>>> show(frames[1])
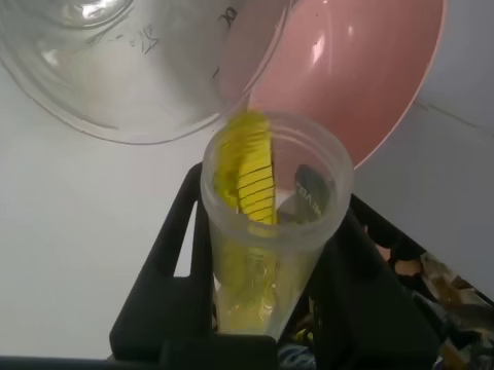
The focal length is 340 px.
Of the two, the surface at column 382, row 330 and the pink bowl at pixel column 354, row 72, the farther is the pink bowl at pixel column 354, row 72.
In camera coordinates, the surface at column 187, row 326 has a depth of 7 centimetres.
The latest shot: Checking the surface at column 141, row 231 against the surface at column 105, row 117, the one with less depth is the surface at column 105, row 117.
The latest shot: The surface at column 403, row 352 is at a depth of 6 centimetres.
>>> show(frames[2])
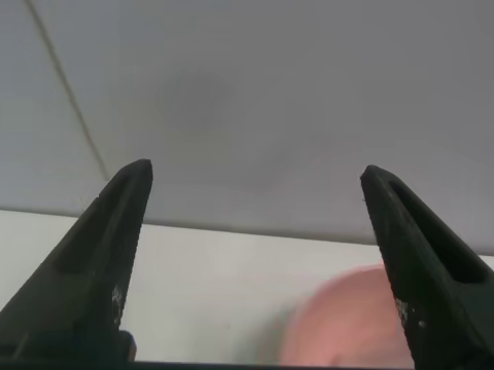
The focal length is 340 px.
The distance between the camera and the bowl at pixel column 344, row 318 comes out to 22 centimetres.
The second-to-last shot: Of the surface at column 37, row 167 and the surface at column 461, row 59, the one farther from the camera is the surface at column 461, row 59.
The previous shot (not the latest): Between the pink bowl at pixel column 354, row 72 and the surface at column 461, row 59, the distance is 12 centimetres.
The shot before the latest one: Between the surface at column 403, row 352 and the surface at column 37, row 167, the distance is 20 centimetres.
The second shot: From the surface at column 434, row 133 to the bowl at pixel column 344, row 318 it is 13 centimetres.
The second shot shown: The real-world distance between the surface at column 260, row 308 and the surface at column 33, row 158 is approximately 22 centimetres.
